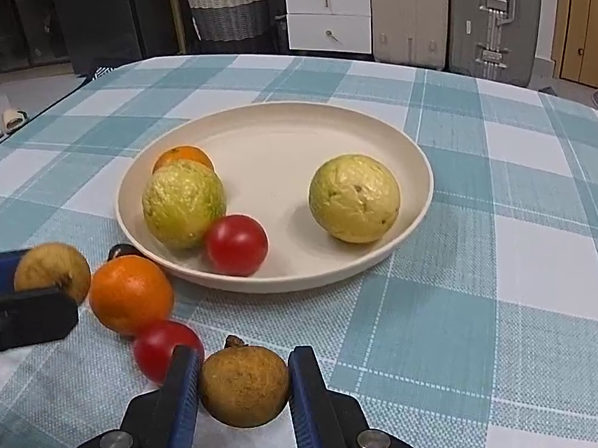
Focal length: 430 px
1. Looking at the green-yellow fruit at 355,194, how wide is it? Answer in a sentence.
The estimated width of the green-yellow fruit at 355,194 is 5.0 cm.
2. What distance is there between the plate at 265,150 and the red tomato at 235,238? Answer in a sentence.
The plate at 265,150 and the red tomato at 235,238 are 13.4 cm apart.
